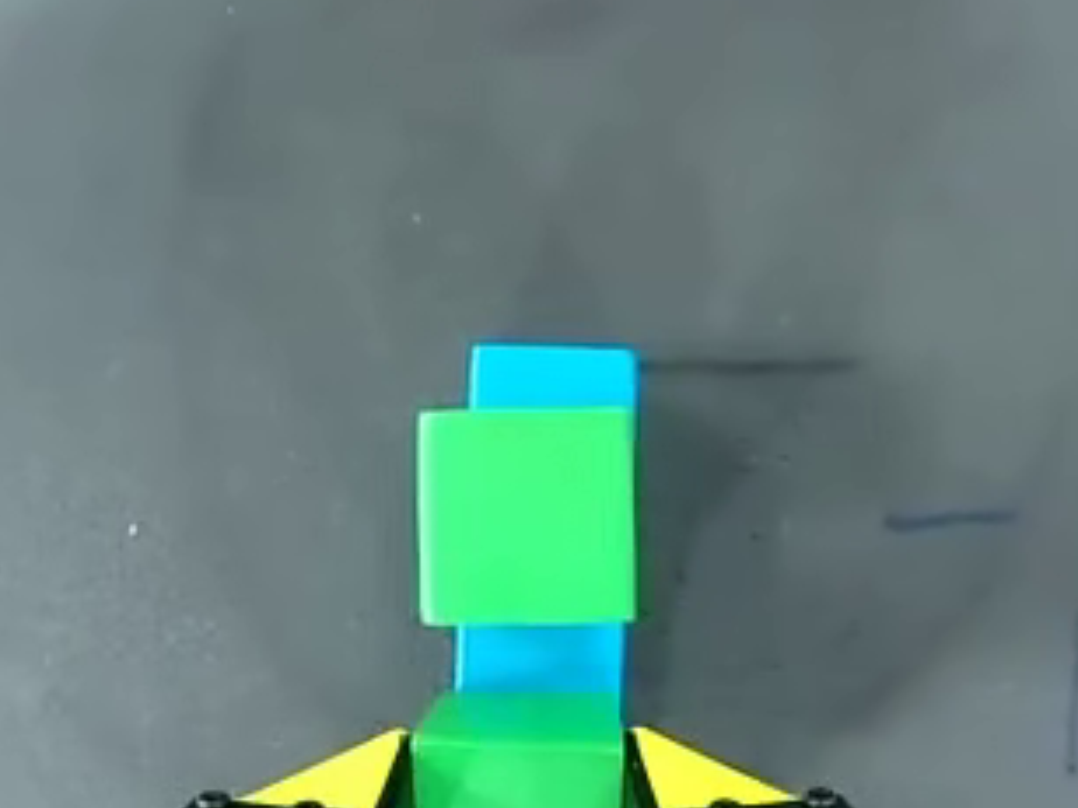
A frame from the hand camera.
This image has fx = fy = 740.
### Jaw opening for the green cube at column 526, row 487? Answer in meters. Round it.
0.03 meters

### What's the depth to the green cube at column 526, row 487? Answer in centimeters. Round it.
10 centimeters

